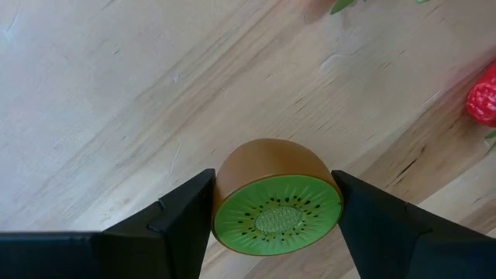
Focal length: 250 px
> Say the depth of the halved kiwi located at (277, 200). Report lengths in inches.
3.4 in
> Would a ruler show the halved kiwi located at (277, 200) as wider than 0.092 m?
no
